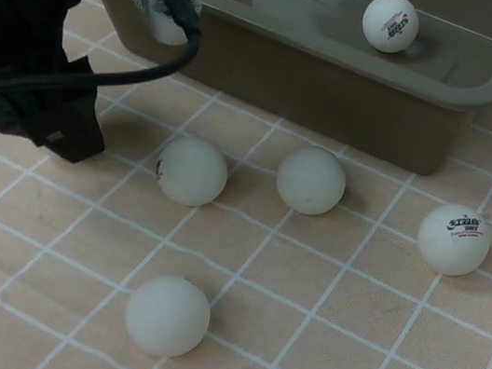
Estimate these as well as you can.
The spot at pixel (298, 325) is 0.0 inches above the table.
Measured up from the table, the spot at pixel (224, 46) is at 2.0 inches.
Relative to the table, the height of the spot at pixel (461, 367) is 0.0 inches.
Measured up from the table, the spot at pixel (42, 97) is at 3.6 inches.
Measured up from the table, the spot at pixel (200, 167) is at 1.3 inches.
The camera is 14.3 inches above the table.
